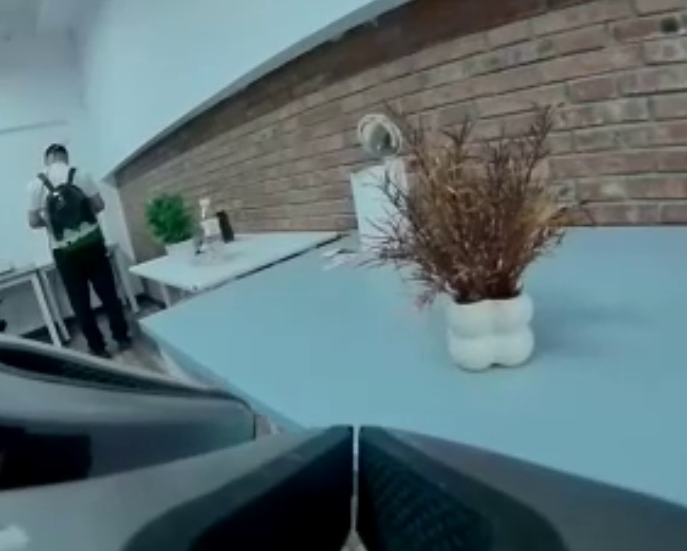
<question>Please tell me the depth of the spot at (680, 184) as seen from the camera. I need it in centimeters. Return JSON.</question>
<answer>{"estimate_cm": 60.2}</answer>
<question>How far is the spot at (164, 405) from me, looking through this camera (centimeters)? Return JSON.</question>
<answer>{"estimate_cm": 9.6}</answer>
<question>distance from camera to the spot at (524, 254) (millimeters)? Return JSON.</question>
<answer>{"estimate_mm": 324}</answer>
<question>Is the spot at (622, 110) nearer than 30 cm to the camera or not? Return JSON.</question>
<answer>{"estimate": false}</answer>
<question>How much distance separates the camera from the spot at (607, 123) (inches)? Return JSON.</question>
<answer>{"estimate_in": 26.4}</answer>
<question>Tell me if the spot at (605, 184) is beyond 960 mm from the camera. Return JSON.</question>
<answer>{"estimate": false}</answer>
